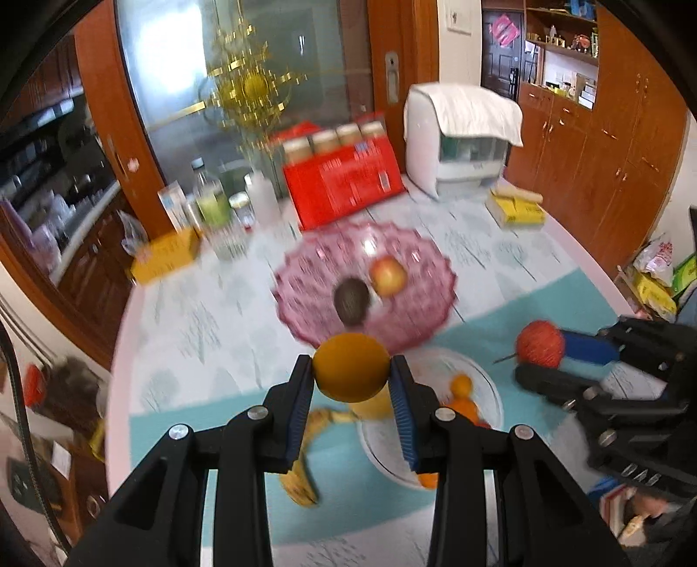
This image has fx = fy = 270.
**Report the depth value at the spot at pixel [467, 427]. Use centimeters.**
7 cm

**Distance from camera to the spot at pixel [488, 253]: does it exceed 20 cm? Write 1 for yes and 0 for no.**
1

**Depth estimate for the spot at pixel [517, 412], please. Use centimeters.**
30 cm

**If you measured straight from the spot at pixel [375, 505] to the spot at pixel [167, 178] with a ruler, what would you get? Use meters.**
0.83 m

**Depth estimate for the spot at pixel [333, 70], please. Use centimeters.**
50 cm

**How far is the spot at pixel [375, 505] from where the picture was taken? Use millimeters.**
251 mm

